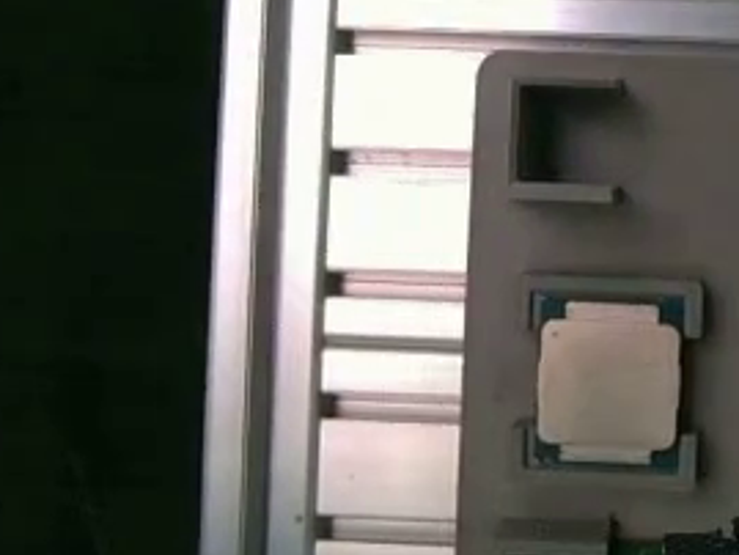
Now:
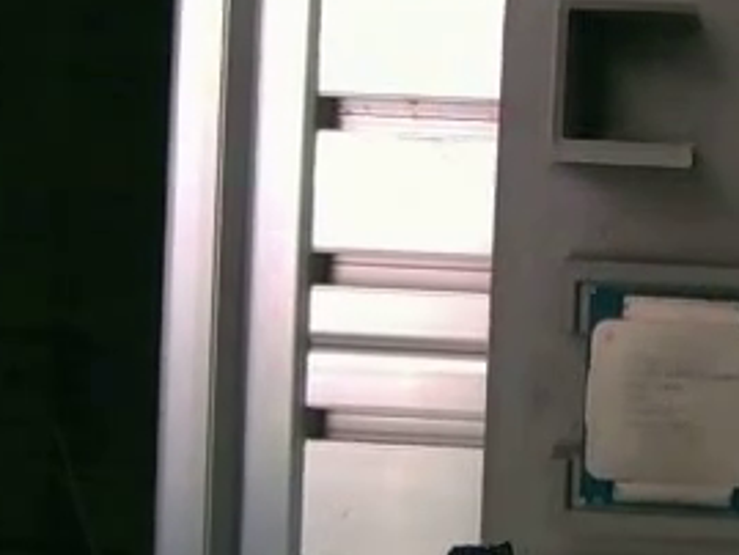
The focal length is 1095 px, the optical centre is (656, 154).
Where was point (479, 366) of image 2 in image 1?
[457, 359]
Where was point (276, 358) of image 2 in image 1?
[298, 355]
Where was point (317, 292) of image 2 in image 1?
[330, 302]
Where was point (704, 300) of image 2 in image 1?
[628, 305]
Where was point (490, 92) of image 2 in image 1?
[465, 145]
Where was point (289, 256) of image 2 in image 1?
[309, 275]
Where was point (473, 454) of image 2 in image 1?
[452, 427]
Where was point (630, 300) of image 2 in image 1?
[571, 305]
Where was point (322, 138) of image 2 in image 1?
[334, 182]
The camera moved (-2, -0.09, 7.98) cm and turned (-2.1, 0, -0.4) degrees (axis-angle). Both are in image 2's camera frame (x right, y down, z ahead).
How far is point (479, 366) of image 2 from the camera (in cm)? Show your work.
Same point in image 1: (457, 359)
Lens distortion: small
Corrected for the turn = (457, 359) rotated by (2.1, 0, 0.4) degrees = (457, 316)
Shift in y = 316 - 366 = -50 px
Pixels from centre = 316 - 154 = 162 px
Depth = (focal length * move down - pixels from centre * move ahead) / shift = (1095 * (-0.09) - 162 * 7.98) / (-50) = (-98.55 - 1292.76) / (-50) = -1391.31 / (-50) = 27.8 cm
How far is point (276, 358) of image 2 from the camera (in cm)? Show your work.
Same point in image 1: (298, 355)
Lens distortion: small
Corrected for the turn = (298, 355) rotated by (2.1, 0, 0.4) degrees = (299, 311)
Shift in y = 311 - 358 = -47 px
Pixels from centre = 311 - 154 = 157 px
Depth = (focal length * move down - pixels from centre * move ahead) / shift = (1095 * (-0.09) - 157 * 7.98) / (-47) = (-98.55 - 1252.86) / (-47) = -1351.41 / (-47) = 28.8 cm
